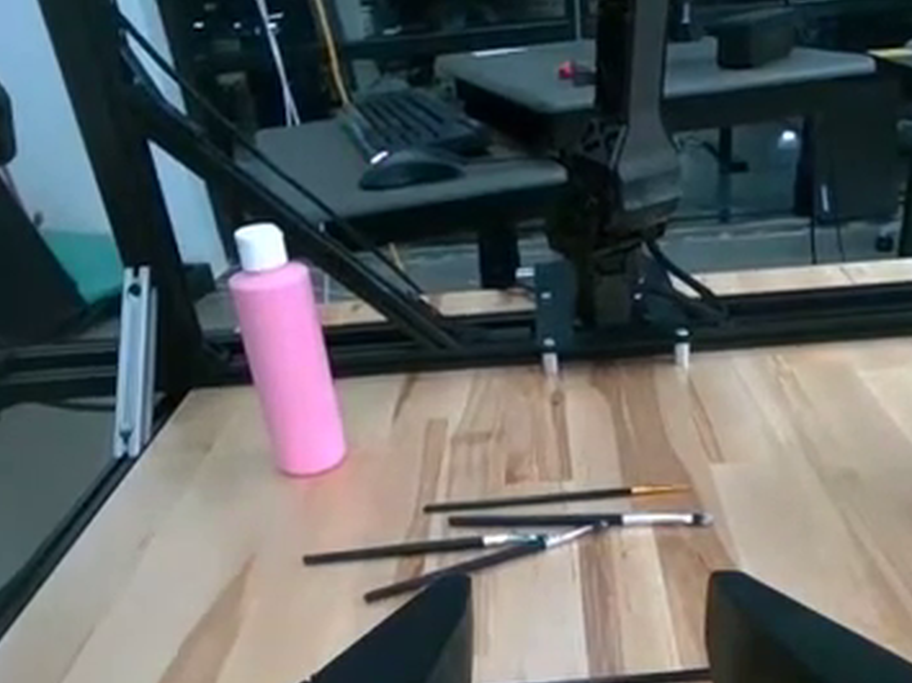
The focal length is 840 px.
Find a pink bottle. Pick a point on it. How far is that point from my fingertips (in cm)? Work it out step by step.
Where the fingertips would meet: pixel (605, 599), depth: about 10.9 cm
Pink bottle: pixel (276, 305), depth: about 50.6 cm
Forward = object depth - fingertip depth = 50.6 - 10.9 = 39.7 cm
Right of the fingertips: about -16.1 cm
Down from the fingertips: about -11.1 cm
Straight-line distance = sqrt(forward^2 + right^2 + down^2) = sqrt(39.7^2 + (-16.1)^2 + (-11.1)^2) = 44.3 cm
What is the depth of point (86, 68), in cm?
57.2
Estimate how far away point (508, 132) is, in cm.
111.8
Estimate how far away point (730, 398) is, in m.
0.614
